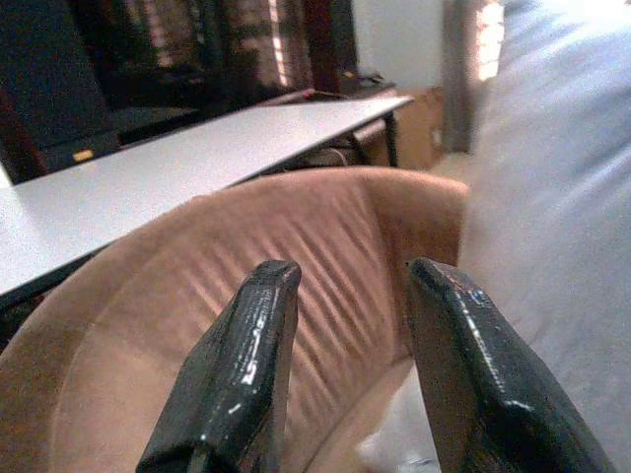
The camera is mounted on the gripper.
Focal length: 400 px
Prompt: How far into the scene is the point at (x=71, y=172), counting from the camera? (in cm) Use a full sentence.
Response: The point at (x=71, y=172) has a depth from the camera of 97.9 centimetres.

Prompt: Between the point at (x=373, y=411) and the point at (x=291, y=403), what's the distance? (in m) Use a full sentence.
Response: Measured in 3D, the distance from the point at (x=373, y=411) to the point at (x=291, y=403) is 0.163 metres.

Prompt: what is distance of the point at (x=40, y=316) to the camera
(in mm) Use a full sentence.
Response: The camera sees the point at (x=40, y=316) at a depth of 412 millimetres.

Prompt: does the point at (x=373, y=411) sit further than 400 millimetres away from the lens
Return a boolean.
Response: True

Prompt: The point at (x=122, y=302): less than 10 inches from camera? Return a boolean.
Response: False

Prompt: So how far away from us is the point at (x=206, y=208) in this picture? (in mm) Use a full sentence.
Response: The range from the camera to the point at (x=206, y=208) is 569 millimetres.

